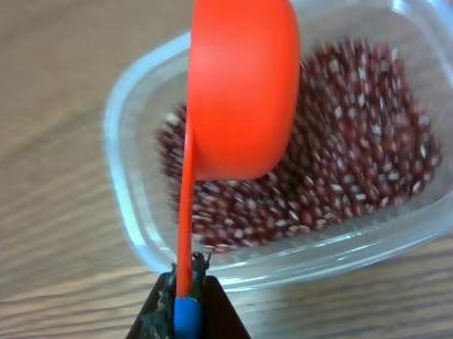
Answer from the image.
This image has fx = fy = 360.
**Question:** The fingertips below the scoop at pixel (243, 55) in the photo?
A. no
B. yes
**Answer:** B.

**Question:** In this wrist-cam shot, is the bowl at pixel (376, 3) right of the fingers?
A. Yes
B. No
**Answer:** A.

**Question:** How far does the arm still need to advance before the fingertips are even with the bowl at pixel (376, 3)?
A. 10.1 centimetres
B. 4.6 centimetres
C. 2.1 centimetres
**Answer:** A.

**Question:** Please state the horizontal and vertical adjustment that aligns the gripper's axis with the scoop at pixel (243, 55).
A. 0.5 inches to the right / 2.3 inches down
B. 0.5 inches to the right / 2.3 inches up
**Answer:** B.

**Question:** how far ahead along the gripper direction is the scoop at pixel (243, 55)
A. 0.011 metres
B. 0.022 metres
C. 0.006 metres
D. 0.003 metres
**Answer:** B.

